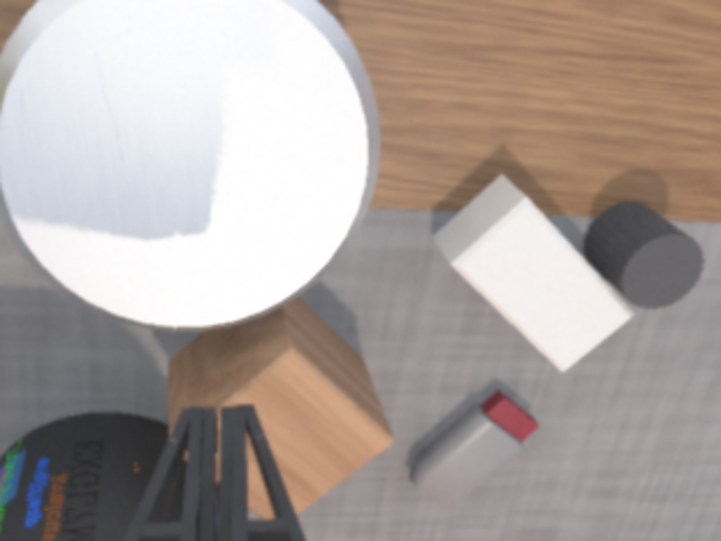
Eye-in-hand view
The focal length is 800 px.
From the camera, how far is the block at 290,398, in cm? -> Approx. 19.1cm.
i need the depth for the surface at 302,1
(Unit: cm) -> Approx. 15.8cm.
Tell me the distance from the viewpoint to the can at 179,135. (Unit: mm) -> Approx. 162mm.
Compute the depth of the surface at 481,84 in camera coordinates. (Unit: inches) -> Approx. 8.3in.
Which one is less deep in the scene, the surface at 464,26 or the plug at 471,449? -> The surface at 464,26.
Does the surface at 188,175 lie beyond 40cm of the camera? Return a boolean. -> False
